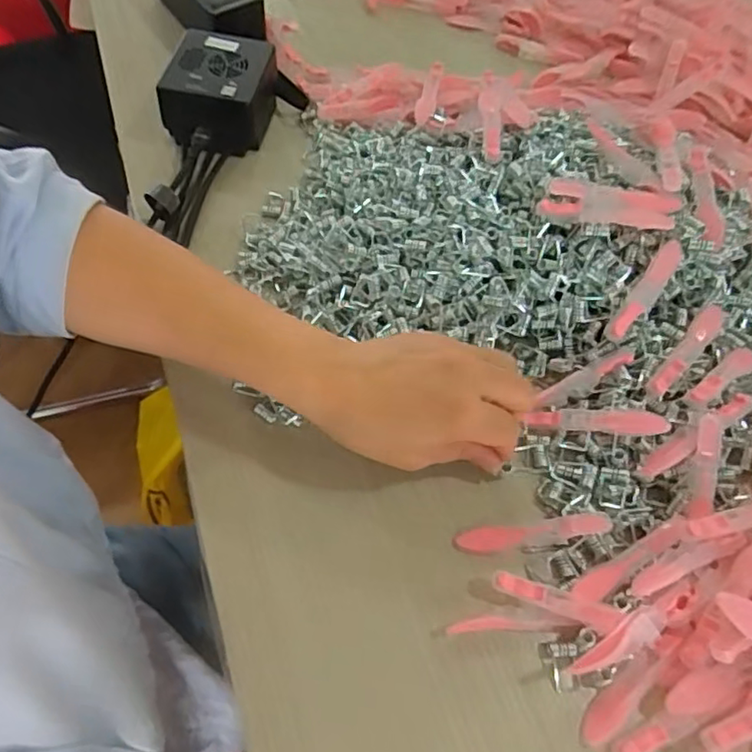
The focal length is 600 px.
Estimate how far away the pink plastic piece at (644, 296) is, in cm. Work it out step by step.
Edge pixels: (679, 242), (611, 340)
True size ≈ 7.2 cm
Apparent size = sqrt((679 - 611)^2 + (340 - 242)^2) = 119 px
Depth = focal length * true size / apparent size = 600 * 7.2 / 119 = 36.3 cm
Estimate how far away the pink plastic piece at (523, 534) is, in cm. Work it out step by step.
Edge pixels: (453, 545), (612, 523)
True size ≈ 8.7 cm
Apparent size = sqrt((612 - 453)^2 + (545 - 523)^2) = 161 px
Depth = focal length * true size / apparent size = 600 * 8.7 / 161 = 32.4 cm
